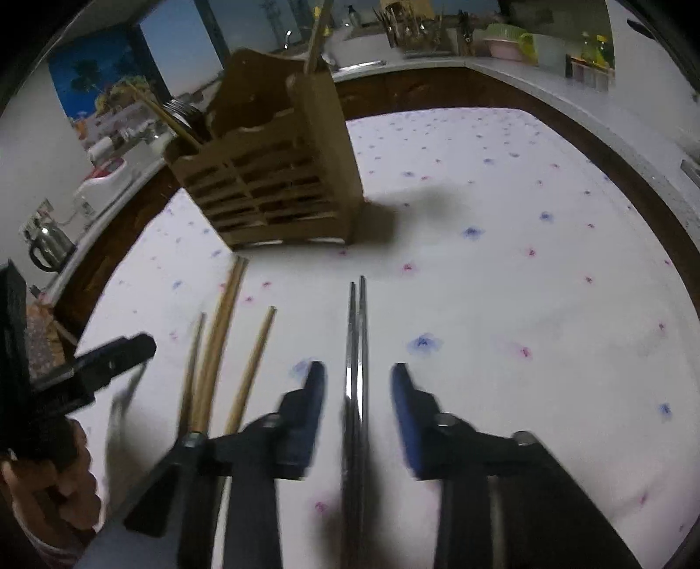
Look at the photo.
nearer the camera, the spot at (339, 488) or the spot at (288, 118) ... The spot at (339, 488).
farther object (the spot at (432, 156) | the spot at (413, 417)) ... The spot at (432, 156).
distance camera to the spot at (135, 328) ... 24.1 centimetres.
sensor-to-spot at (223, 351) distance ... 18.5 centimetres.
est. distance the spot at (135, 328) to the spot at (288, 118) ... 28.5 centimetres.
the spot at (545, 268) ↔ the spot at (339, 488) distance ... 18.8 centimetres.
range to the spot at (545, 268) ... 15.3 centimetres.
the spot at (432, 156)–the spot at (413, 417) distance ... 29.7 centimetres.
